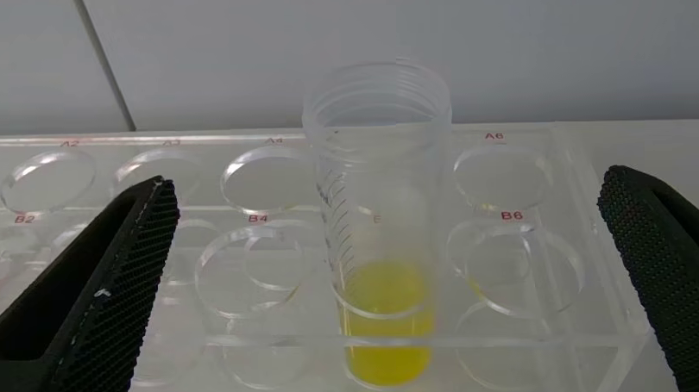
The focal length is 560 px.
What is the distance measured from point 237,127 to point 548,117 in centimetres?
17.7

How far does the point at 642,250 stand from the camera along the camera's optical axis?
0.108 meters

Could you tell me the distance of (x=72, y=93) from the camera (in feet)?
1.037

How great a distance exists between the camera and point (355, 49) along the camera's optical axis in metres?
0.293

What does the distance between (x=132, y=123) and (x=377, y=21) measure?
0.515ft

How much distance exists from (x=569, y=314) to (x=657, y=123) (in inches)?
5.76

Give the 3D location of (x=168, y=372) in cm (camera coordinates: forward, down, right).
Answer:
(20.2, 6.5, -6.6)

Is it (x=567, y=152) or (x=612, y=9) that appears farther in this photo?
(x=612, y=9)

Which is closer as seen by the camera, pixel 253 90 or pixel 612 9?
pixel 612 9

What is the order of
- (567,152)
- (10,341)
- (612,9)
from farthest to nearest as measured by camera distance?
(612,9) → (567,152) → (10,341)

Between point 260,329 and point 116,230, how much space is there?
0.116 metres

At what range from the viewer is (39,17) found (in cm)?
28.4

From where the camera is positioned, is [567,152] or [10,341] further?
[567,152]

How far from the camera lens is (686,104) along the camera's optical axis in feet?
1.023

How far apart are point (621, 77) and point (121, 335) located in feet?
0.954

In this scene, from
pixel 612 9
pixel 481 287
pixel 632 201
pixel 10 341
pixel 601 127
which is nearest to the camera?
pixel 10 341

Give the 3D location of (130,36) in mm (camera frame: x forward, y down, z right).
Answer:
(290, -82, -113)

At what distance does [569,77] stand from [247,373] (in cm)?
22.5

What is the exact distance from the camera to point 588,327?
0.210 meters

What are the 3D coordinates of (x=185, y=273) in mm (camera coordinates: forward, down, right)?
(232, 32, -68)

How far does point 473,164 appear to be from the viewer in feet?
0.590

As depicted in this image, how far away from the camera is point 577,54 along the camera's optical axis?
0.292 meters

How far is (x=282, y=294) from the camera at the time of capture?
0.724ft
